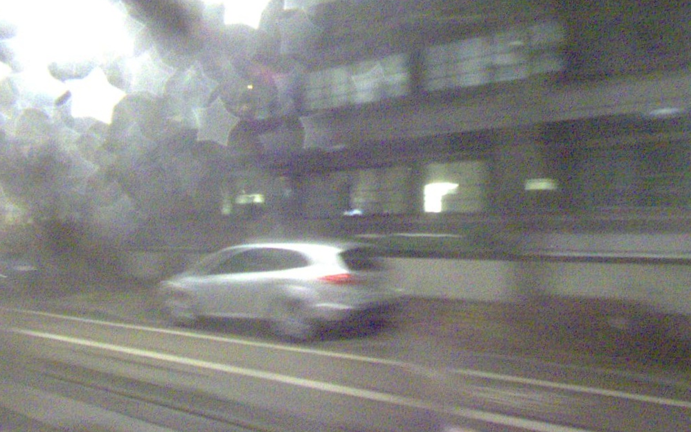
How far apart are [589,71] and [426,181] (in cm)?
603

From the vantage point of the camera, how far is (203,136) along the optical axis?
3229 cm

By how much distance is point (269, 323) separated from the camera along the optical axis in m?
10.6

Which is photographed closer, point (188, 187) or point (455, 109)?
point (455, 109)

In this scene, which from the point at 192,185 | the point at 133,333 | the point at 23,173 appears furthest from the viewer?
the point at 23,173

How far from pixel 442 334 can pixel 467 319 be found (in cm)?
44

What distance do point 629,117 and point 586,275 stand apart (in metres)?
8.48

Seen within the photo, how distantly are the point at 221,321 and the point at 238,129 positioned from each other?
19.4m

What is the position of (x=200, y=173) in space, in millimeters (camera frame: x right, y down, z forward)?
(-7095, -2033, 33466)

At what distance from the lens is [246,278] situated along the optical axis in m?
10.8

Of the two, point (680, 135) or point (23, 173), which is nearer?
point (680, 135)

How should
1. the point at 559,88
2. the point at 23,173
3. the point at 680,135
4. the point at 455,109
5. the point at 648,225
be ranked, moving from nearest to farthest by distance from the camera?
the point at 680,135
the point at 648,225
the point at 559,88
the point at 455,109
the point at 23,173

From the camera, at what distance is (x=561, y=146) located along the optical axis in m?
20.8

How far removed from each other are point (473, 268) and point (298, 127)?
53.5ft

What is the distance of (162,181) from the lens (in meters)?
32.8

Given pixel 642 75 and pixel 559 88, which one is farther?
pixel 559 88

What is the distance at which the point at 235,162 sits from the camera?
102ft

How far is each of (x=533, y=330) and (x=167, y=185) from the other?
1114 inches

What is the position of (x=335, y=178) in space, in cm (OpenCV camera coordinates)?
(-44, -150, 2859)

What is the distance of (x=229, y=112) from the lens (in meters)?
34.1

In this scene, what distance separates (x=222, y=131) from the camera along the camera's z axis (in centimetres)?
3033

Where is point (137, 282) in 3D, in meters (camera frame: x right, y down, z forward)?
(-6.28, 1.93, 20.53)

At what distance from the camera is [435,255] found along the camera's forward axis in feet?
47.8
